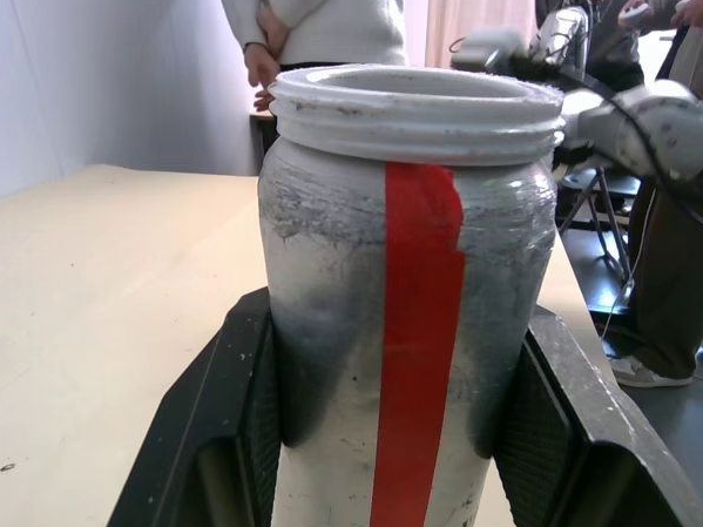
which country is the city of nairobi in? kenya
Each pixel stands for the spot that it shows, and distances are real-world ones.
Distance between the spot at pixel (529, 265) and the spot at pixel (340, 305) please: 1.0 in
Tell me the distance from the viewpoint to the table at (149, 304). 14.7 in
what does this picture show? a gripper holding an open, worn-looking jar with a red stripe over a light-coloured table, with people standing in the background.
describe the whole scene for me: a scuffed white and silvery jar with a red stripe is held between two dark gripper jaws, above a pale tabletop. behind it, someone in a light sweater stands with their hands together, and there's some robotic equipment off to the right. other people are partly visible in the background too.
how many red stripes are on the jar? there's one red stripe on it.
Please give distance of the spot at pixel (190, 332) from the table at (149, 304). 2.5 in
